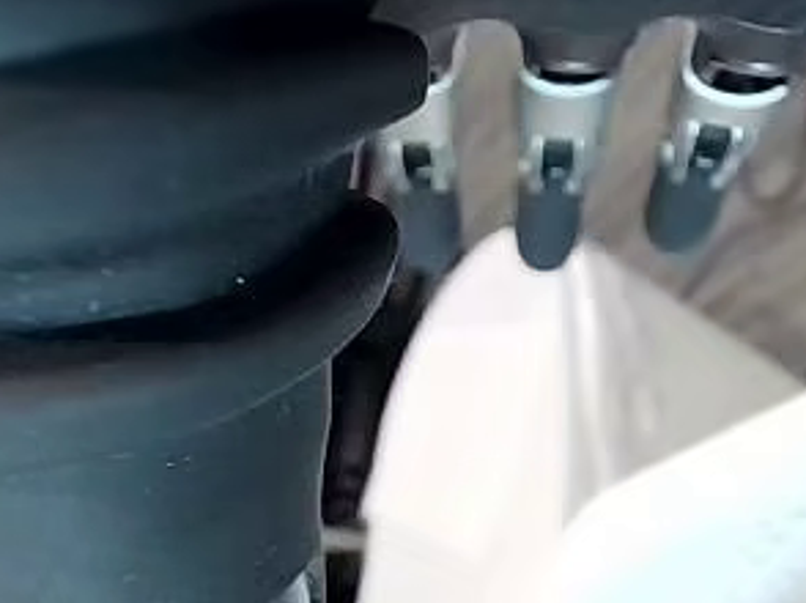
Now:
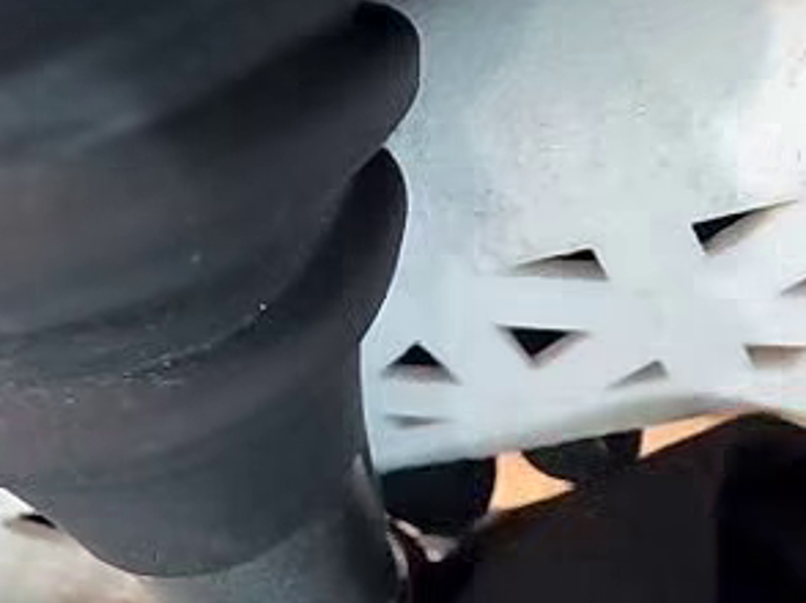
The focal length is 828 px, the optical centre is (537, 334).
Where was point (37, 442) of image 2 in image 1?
moved
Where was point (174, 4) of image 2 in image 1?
on the gripper
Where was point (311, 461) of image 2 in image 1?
on the gripper
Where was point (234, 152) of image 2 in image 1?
on the gripper
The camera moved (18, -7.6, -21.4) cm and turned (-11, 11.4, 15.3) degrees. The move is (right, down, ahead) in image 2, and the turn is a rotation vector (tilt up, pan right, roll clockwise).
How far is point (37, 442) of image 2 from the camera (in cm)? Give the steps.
Match in image 1: it moved, so can't triangulate
Estimated depth ≈ 5.9 cm
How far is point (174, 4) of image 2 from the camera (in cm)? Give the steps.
Match in image 1: it moves with the camera, so can't triangulate
Estimated depth ≈ 4.5 cm
